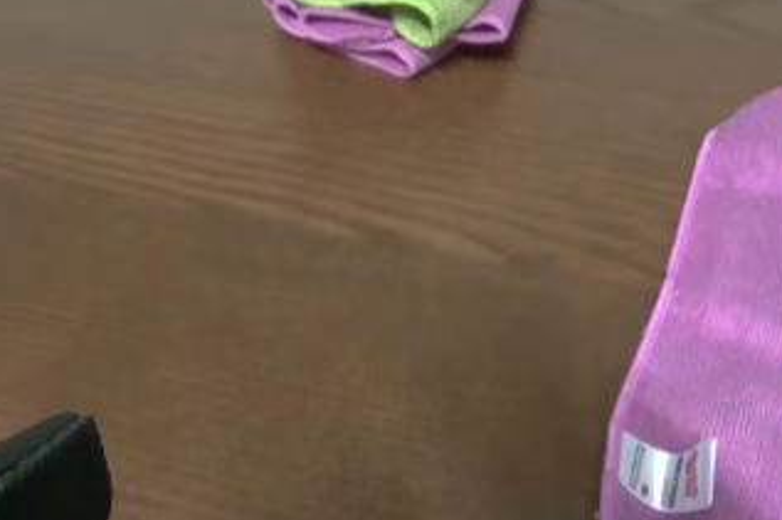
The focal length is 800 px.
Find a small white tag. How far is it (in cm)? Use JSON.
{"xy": [667, 479], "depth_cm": 25.9}
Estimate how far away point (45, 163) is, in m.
0.37
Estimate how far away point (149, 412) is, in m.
0.27
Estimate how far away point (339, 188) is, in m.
0.36
